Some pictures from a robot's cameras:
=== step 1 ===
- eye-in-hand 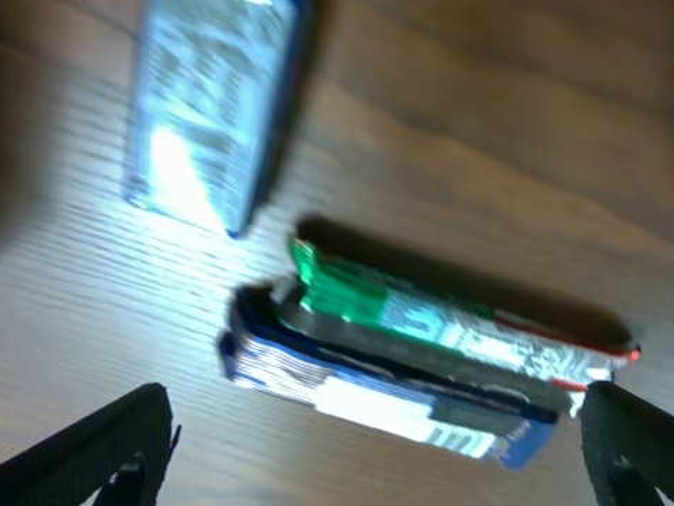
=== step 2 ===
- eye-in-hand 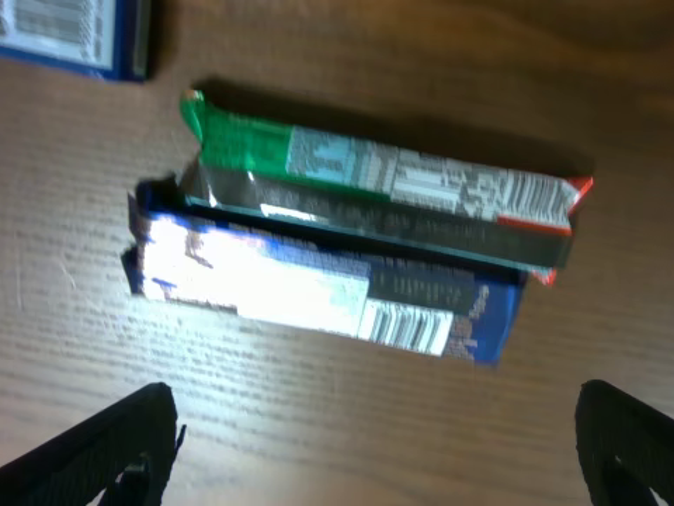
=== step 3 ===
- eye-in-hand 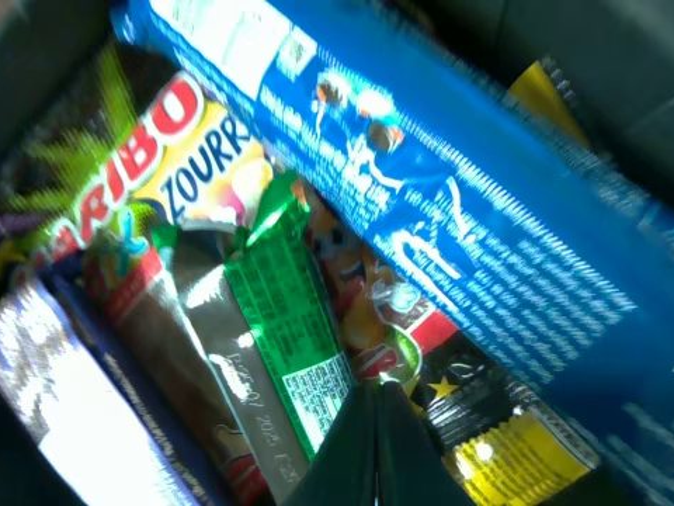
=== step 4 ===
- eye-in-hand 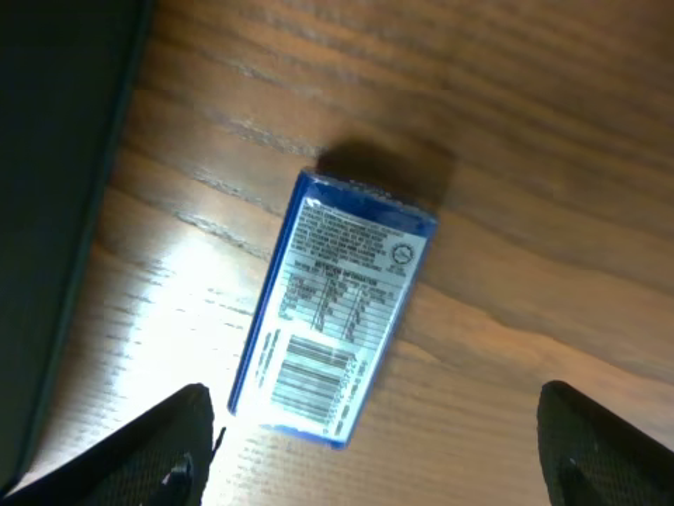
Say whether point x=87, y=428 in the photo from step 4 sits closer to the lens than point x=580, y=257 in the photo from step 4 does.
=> no
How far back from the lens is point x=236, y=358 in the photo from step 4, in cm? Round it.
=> 16 cm
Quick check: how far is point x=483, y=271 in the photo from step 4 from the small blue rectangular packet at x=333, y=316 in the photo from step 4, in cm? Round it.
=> 5 cm
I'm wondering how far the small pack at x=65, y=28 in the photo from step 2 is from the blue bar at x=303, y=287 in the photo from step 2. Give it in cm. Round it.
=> 10 cm
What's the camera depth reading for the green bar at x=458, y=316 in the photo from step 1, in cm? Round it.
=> 15 cm
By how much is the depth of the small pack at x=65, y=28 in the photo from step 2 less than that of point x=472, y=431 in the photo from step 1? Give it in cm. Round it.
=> 5 cm
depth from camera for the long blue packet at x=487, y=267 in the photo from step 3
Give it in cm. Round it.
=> 8 cm
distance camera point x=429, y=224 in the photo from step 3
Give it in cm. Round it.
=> 8 cm
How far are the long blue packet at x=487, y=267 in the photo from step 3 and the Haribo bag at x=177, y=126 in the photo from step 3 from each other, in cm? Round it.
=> 10 cm
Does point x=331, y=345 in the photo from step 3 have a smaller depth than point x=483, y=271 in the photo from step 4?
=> yes
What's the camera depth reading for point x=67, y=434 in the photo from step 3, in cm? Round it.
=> 13 cm
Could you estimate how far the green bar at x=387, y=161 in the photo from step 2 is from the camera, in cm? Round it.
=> 14 cm
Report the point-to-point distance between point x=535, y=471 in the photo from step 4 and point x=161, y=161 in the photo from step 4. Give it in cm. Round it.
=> 17 cm
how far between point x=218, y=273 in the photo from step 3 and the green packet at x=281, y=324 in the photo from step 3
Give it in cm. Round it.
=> 2 cm
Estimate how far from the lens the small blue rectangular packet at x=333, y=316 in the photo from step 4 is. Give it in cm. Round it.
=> 13 cm
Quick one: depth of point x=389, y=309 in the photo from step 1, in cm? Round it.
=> 15 cm
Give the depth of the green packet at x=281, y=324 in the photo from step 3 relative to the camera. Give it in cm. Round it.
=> 11 cm
